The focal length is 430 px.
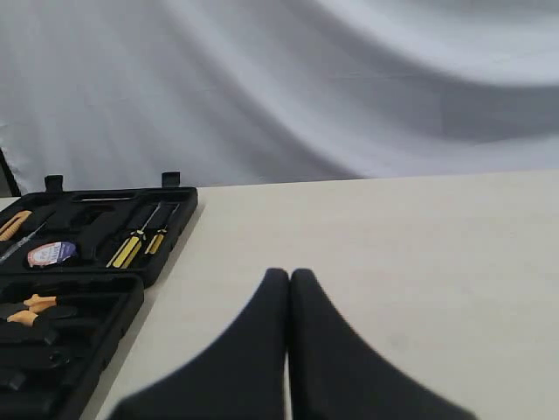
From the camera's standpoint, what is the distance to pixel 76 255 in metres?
0.510

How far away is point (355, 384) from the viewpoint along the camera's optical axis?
63 millimetres

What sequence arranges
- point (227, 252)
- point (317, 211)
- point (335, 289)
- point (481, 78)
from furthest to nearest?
1. point (481, 78)
2. point (317, 211)
3. point (227, 252)
4. point (335, 289)

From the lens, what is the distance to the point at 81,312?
42.0cm

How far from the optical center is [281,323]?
0.285 ft

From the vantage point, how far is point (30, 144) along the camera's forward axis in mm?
1178

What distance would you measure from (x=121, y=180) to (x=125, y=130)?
0.145m

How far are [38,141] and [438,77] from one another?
1024mm

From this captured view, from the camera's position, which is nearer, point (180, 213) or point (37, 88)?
point (180, 213)

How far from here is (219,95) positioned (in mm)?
1083

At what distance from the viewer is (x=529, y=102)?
91.9cm

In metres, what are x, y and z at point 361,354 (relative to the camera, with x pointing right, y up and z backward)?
(0.014, -0.028, -0.075)

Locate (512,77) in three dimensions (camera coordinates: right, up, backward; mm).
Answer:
(485, 240, -901)

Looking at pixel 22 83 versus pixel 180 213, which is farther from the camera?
pixel 22 83

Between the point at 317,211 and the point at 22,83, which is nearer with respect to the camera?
the point at 317,211

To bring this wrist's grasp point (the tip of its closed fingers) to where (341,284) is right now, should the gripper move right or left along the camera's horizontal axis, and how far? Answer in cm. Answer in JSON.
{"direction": "right", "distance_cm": 6.5}

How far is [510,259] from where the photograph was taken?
47.9 cm

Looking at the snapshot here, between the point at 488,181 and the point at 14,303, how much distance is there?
649mm

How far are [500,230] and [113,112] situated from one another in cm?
95.9

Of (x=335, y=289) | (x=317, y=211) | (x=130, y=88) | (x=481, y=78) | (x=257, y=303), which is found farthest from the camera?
(x=130, y=88)

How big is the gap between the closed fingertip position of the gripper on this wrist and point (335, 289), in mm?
346

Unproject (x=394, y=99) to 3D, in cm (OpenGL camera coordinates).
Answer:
(26.0, 21.1, -97.0)

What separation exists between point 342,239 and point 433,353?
0.202 meters

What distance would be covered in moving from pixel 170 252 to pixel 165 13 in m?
0.686

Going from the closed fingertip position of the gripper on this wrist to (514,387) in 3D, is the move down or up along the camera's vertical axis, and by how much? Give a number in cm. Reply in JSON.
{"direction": "down", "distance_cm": 11.3}

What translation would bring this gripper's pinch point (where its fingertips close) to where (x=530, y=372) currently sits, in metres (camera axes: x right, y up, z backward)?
(0.196, -0.106, -0.220)

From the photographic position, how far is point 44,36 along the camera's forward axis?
3.494 ft
